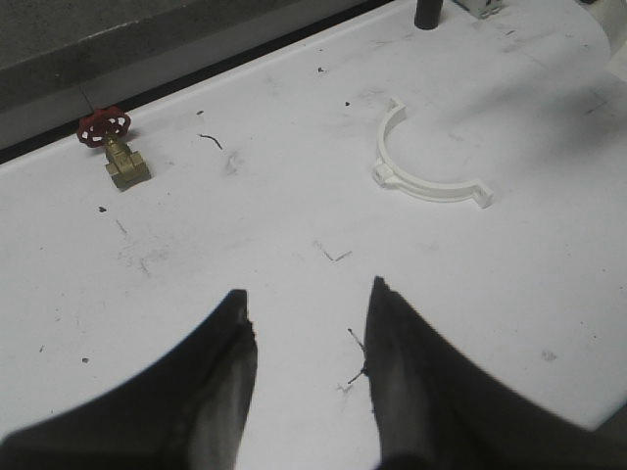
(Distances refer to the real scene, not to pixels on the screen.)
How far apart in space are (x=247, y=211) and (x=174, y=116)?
156 mm

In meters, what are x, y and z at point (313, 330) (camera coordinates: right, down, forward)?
(0.000, 0.092, 0.377)

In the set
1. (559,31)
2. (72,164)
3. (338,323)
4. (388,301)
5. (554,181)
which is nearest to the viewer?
(388,301)

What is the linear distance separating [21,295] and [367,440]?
11.88 inches

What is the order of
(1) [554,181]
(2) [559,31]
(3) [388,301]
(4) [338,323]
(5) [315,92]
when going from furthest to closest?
1. (2) [559,31]
2. (5) [315,92]
3. (1) [554,181]
4. (4) [338,323]
5. (3) [388,301]

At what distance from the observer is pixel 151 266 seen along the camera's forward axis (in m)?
0.414

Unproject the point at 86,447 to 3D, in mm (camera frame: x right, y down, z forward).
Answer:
(-28, 28, 59)

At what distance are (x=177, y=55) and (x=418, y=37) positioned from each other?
11.20 inches

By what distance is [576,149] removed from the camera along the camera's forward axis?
1.558 ft

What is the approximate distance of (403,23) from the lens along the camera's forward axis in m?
0.603

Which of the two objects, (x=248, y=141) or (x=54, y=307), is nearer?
(x=54, y=307)

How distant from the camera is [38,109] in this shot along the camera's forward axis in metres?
0.477

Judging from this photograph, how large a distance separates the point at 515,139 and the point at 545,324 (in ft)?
0.644

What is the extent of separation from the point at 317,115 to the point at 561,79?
273mm

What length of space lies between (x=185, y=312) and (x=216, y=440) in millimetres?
321

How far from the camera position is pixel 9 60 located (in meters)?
0.430

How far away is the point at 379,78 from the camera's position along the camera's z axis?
545 mm

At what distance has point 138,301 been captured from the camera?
39.6 cm

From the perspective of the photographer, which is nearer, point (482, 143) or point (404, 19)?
point (482, 143)

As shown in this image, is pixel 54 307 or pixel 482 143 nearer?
pixel 54 307

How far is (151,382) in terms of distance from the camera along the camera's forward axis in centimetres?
7.7

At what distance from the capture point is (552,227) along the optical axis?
0.424 m

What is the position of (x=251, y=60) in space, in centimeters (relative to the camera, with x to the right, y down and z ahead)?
(-7.5, -18.1, 57.1)
